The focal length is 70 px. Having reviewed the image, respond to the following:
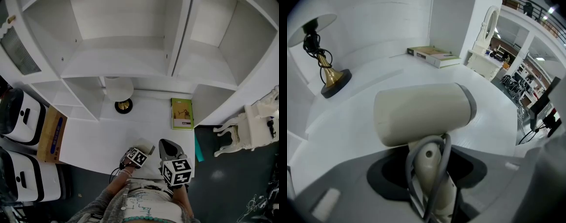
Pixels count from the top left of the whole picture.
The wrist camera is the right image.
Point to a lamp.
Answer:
(321, 57)

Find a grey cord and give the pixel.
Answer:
[441,175]

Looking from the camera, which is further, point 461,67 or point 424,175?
point 461,67

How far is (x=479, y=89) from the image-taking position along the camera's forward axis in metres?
0.21

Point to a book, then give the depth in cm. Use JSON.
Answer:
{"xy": [433, 56], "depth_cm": 25.2}

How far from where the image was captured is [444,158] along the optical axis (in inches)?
2.61

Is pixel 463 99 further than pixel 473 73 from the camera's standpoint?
No

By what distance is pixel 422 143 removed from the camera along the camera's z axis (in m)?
0.07

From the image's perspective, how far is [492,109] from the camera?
0.17 meters

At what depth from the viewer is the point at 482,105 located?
0.564ft

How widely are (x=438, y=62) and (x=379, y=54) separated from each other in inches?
10.84

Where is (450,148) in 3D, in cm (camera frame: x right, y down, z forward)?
(2.6, 4.0, 7.3)

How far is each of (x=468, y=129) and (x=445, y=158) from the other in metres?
0.09

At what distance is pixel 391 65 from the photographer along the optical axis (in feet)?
0.76

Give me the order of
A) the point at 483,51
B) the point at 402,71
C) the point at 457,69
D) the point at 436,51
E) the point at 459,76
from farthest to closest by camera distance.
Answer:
1. the point at 483,51
2. the point at 436,51
3. the point at 457,69
4. the point at 459,76
5. the point at 402,71

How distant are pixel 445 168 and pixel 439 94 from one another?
3.00 inches

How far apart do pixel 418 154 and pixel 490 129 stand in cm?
16.7

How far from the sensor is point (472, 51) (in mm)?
646

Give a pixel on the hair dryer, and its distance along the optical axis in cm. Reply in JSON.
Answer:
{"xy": [420, 111], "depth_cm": 6.4}

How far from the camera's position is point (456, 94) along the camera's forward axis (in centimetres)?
7.4

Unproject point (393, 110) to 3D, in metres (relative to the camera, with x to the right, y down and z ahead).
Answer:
(-0.029, -0.001, 0.060)
